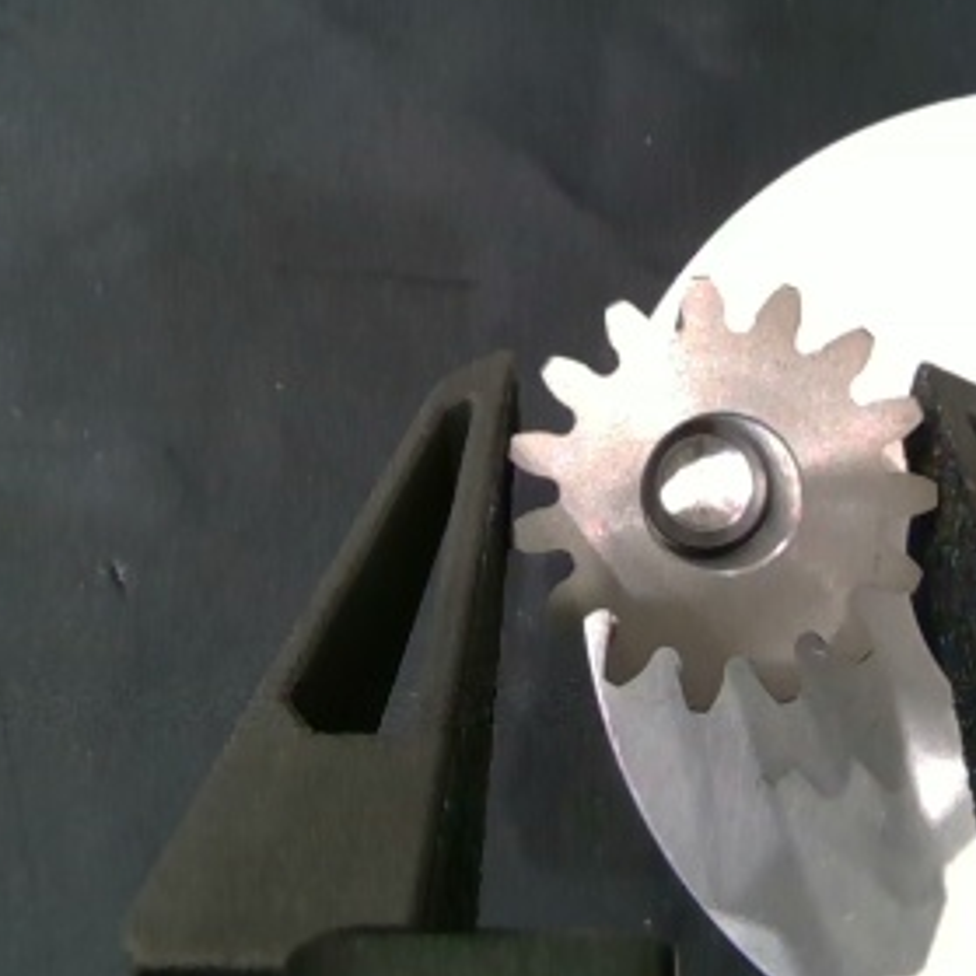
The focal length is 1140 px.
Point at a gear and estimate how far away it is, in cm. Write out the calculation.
Pixel: (736, 505)
Opposite edges: (616, 304), (814, 646)
Size in the image = √((814 - 616)² + (646 - 304)²) = 395 px
Real size ≈ 3.7 cm
Distance from the camera = focal length · real size / size in the image = 1140 · 3.7 / 395 = 10.7 cm
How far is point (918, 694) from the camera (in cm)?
15.2
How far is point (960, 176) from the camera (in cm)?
16.5
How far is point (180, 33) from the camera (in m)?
0.180
